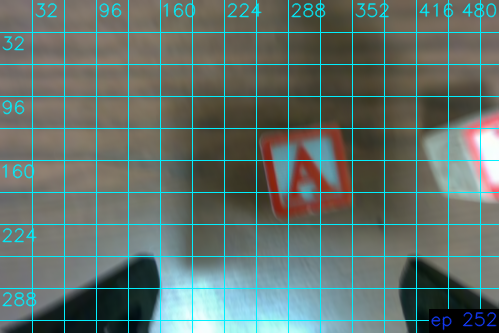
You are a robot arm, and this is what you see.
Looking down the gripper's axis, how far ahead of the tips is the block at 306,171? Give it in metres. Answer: 0.027 metres
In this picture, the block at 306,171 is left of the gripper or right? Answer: right
